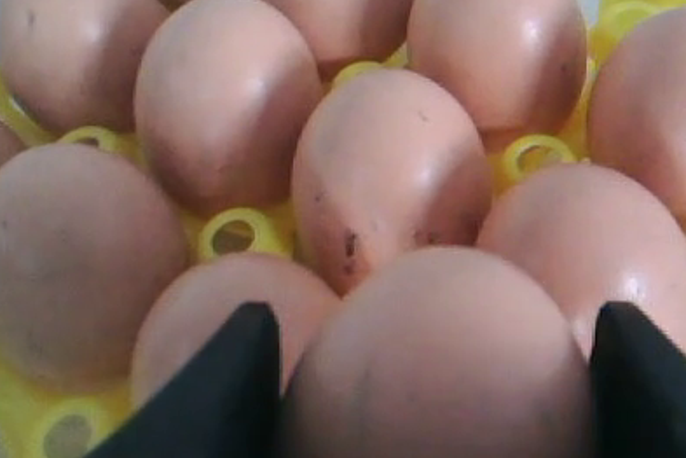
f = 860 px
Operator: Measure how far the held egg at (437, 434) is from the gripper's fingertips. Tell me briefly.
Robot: The held egg at (437, 434) sits 2.9 cm from the gripper's fingertips.
